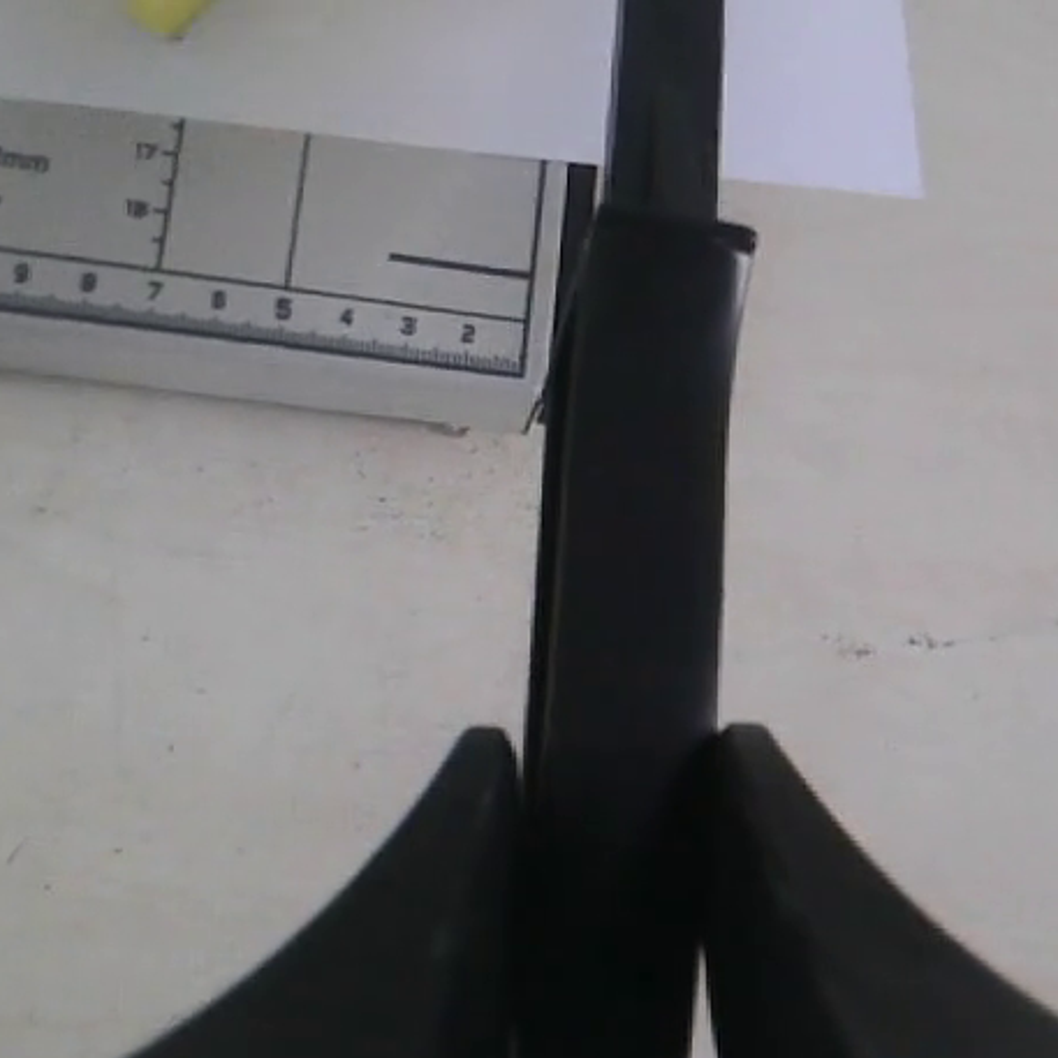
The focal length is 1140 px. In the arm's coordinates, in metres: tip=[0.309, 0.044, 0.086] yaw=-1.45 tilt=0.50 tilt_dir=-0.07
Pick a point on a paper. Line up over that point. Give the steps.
Paper: pixel (461, 75)
Spot straight below the gripper: (609, 810)
Error right in the image ≈ -0.020 m
Error up in the image ≈ 0.116 m
Image right, in the arm's axes = (cos(yaw), sin(yaw)) = (cos(-1.45), sin(-1.45)) = (0.121, -0.993)
Image up, in the arm's axes = (-sin(yaw), cos(yaw)) = (0.993, 0.121)
Move = error right · image right + error up · image up = -0.020 · (0.121, -0.993) + 0.116 · (0.993, 0.121) = (0.113, 0.034) m
Goal = tip + move = (0.309, 0.044) + (0.113, 0.034) = (0.422, 0.078) m
Distance to move = √(0.113² + 0.034²) = 0.118 m
Lined up already (within 0.02 m)? 0.118 ≥ 0.02, so no
